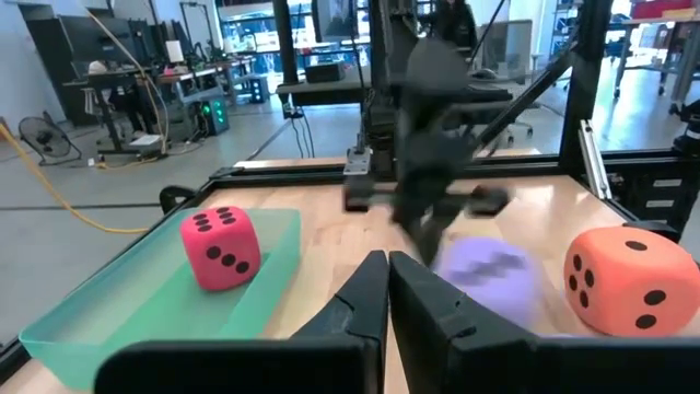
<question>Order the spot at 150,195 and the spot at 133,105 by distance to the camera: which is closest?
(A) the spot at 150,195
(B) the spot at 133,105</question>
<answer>A</answer>
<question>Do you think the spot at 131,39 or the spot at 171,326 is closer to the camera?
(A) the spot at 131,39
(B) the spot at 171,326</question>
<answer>B</answer>
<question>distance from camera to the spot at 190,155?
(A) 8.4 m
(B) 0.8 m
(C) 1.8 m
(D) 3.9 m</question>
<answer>D</answer>
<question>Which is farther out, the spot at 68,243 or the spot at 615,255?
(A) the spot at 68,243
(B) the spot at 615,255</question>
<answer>A</answer>
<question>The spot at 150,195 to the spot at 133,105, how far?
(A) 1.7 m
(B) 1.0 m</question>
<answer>A</answer>
